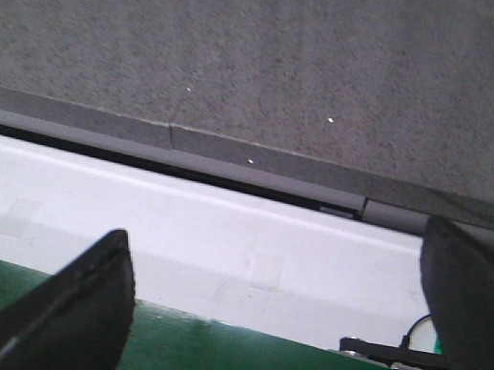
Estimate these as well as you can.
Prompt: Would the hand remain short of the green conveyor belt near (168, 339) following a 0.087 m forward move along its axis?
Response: Yep.

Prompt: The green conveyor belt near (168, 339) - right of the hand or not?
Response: Nope.

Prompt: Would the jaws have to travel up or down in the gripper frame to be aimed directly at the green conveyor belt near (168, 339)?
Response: Down.

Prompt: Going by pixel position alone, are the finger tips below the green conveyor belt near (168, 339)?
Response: Nope.

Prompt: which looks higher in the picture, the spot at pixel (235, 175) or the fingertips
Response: The spot at pixel (235, 175).

